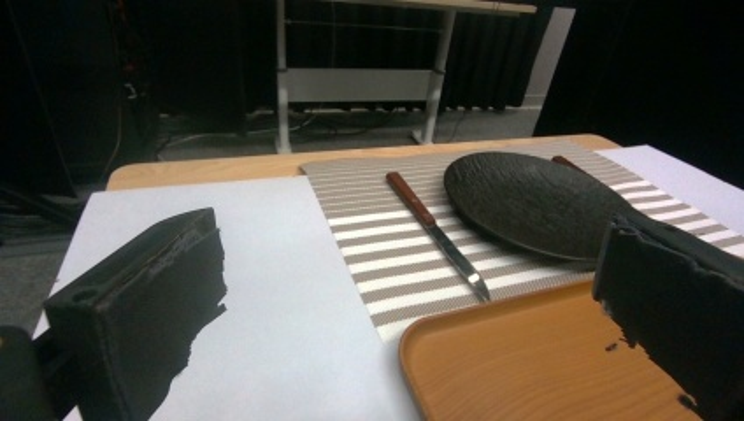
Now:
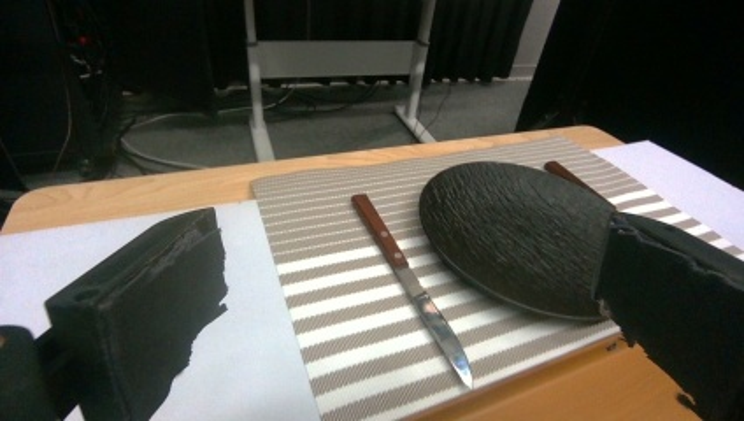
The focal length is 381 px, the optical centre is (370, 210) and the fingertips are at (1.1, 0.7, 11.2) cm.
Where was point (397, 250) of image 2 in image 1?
[426, 212]
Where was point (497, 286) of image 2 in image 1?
[512, 236]
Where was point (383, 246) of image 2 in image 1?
[414, 209]
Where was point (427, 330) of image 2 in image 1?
[452, 267]
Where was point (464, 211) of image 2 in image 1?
[481, 187]
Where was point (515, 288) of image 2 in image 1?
[526, 239]
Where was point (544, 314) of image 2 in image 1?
[552, 257]
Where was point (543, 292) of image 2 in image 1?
[549, 244]
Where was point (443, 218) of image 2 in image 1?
[463, 191]
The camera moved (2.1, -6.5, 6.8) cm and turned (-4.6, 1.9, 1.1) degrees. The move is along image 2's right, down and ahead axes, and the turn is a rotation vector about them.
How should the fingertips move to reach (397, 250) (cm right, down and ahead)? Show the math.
In image 1: (426, 212)
Lens distortion: small
Without the rotation = (426, 212) rotated by (4.6, -1.9, -1.1) degrees = (413, 180)
Parallax in y = 180 - 250 = -70 px
Pixels from centre = 180 - 210 = -30 px
Depth = (focal length × move down - pixels from centre × move ahead) / parallax = (381 × (-6.5) - (-30) × 6.8) / (-70) = (-2476.5 - (-204)) / (-70) = -2272.5 / (-70) = 32.5 cm
Right of the camera = (x - centre x) × depth / focal length = (397 - 370) × 32.5 / 381 = 2.3 cm
Down from the camera = (y - centre y) × depth / focal length = (250 - 210) × 32.5 / 381 = 3.4 cm
Offset = (right, down, depth) - fingertips = (2.3, 3.4, 32.5) - (1.1, 0.7, 11.2) = (1.2, 2.7, 21.3) cm
Would closing now pinch that exact spot? no
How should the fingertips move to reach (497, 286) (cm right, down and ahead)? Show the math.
In image 1: (512, 236)
Lens distortion: small
Without the rotation = (512, 236) rotated by (4.6, -1.9, -1.1) degrees = (498, 203)
Parallax in y = 203 - 286 = -83 px
Pixels from centre = 203 - 210 = -7 px
Depth = (focal length × move down - pixels from centre × move ahead) / parallax = (381 × (-6.5) - (-7) × 6.8) / (-83) = (-2476.5 - (-47.6)) / (-83) = -2428.9 / (-83) = 29.3 cm
Right of the camera = (x - centre x) × depth / focal length = (497 - 370) × 29.3 / 381 = 9.8 cm
Down from the camera = (y - centre y) × depth / focal length = (286 - 210) × 29.3 / 381 = 5.8 cm
Offset = (right, down, depth) - fingertips = (9.8, 5.8, 29.3) - (1.1, 0.7, 11.2) = (8.7, 5.1, 18.1) cm
Would closing now pinch that exact spot? no
